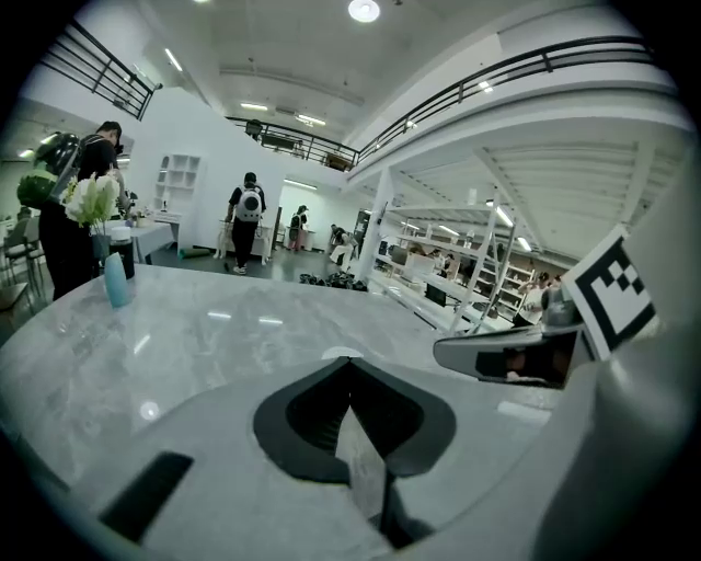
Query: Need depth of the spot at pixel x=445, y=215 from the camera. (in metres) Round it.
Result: Approximately 2.00 m
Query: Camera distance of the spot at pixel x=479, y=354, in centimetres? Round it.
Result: Approximately 10 cm
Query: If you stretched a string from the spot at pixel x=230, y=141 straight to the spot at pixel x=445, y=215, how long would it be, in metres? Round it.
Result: Approximately 4.14 m
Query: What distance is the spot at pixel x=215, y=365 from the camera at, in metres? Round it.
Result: Approximately 0.21 m
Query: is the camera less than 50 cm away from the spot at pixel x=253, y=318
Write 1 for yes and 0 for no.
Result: 1
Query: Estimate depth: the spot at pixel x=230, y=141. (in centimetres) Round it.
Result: Approximately 231 cm
